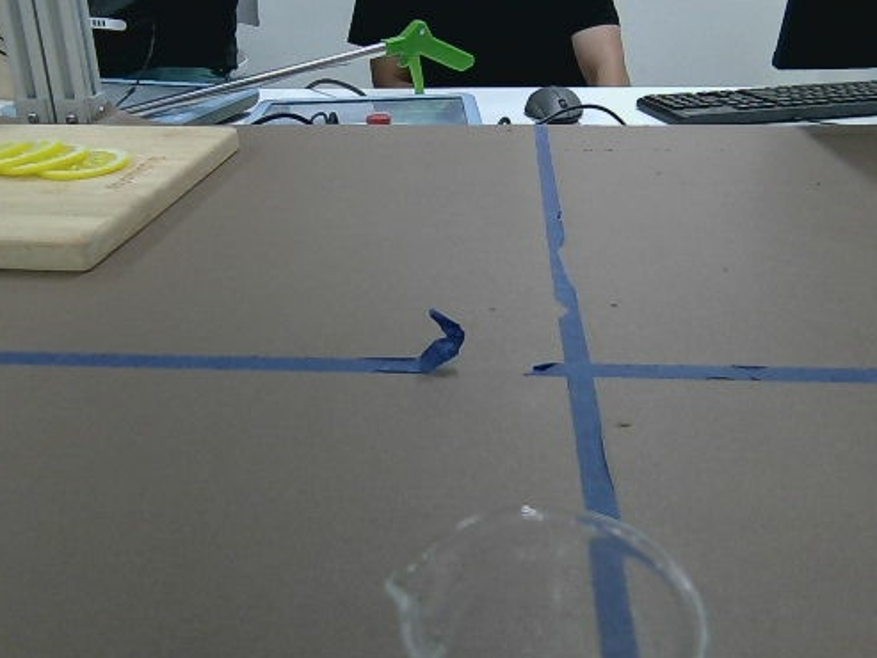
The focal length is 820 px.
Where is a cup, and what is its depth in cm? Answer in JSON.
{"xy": [532, 598], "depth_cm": 21.6}
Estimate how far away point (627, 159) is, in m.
0.59
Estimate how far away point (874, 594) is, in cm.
21.5
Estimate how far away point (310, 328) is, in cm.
35.7
